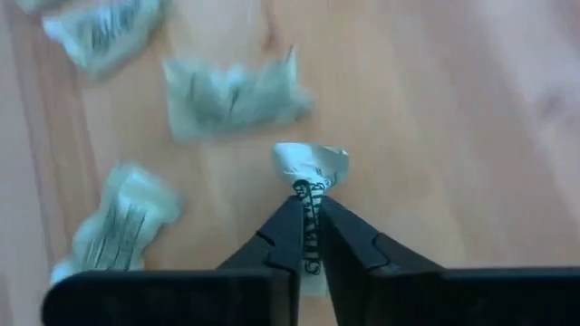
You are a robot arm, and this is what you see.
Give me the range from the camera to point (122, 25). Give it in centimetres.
I'd estimate 12.7 centimetres.
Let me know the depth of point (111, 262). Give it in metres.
Its depth is about 0.110 metres.
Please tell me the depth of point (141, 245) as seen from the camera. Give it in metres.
It's 0.113 metres away.
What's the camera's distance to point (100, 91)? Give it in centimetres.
Close to 12.8 centimetres.
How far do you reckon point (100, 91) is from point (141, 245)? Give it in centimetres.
It's about 7.0 centimetres.
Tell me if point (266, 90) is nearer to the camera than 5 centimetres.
Nope
